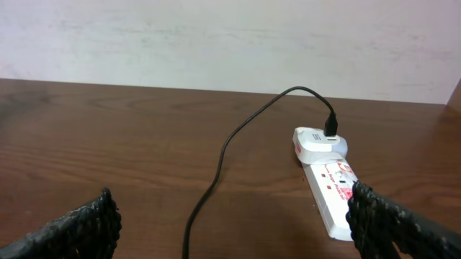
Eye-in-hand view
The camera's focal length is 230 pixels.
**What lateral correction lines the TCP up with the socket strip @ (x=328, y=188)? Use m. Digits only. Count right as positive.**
0.127

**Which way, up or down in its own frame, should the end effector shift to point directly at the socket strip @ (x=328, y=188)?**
down

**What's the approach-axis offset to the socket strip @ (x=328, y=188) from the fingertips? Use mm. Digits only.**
169

